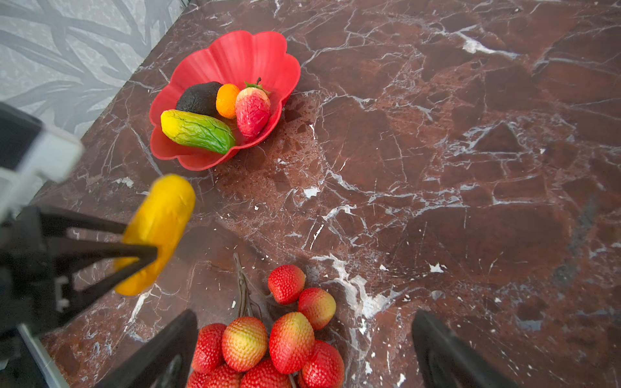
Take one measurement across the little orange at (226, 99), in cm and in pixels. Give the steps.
True span ≈ 4.9 cm
Opposite edges: (224, 116), (230, 83)
Apparent span = √((230 − 224)² + (116 − 83)²) = 34 px
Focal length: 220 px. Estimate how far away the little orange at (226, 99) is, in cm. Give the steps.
Distance = focal length × true span ÷ apparent span = 220 × 4.9 ÷ 34 = 31.7 cm
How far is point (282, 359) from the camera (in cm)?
16.6
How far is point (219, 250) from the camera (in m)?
0.29
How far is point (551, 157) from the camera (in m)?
0.23
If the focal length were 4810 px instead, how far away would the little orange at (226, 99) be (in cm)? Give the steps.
Distance = focal length × true span ÷ apparent span = 4810 × 4.9 ÷ 34 = 693.2 cm
